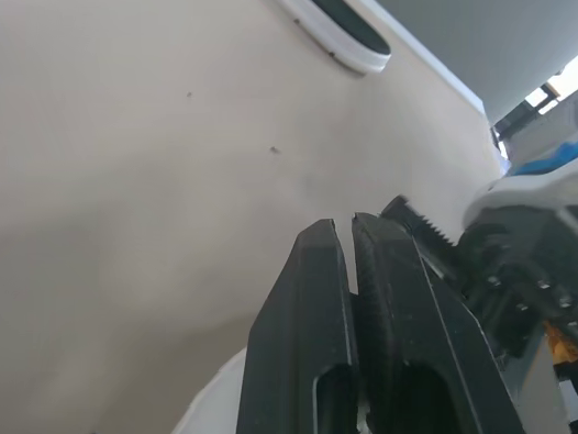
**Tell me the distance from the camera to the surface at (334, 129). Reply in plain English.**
The depth of the surface at (334, 129) is 13 inches.

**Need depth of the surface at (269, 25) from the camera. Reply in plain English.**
The camera sees the surface at (269, 25) at a depth of 15 inches.

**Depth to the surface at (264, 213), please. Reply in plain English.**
The surface at (264, 213) is at a depth of 9 inches.

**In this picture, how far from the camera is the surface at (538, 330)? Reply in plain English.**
In this image, the depth of the surface at (538, 330) is roughly 6 inches.

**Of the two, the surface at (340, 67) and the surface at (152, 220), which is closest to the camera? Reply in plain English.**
Of the surface at (340, 67) and the surface at (152, 220), the lower depth value goes to the surface at (152, 220).

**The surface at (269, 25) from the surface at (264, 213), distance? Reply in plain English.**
The vector from the surface at (269, 25) to the surface at (264, 213) has a length of 9 inches.

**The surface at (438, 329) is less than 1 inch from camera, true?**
No.

